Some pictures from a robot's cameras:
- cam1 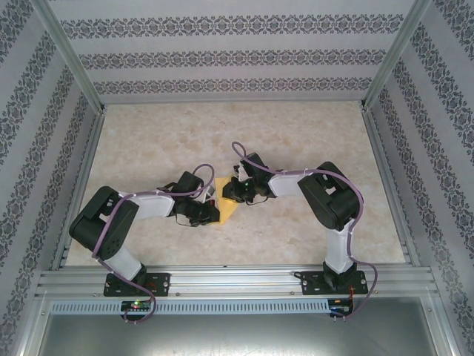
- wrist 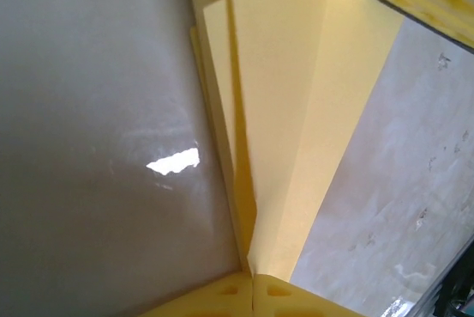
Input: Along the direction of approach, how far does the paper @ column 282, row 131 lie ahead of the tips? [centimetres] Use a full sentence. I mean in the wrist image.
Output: The paper @ column 282, row 131 lies ahead of the gripper tips, along the gripper axis, by 0.7 centimetres.
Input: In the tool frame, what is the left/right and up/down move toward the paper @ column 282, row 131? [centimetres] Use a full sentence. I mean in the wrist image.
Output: The gripper is lined up with the paper @ column 282, row 131 once it moves 0.7 centimetres to the right and 4.4 centimetres up.
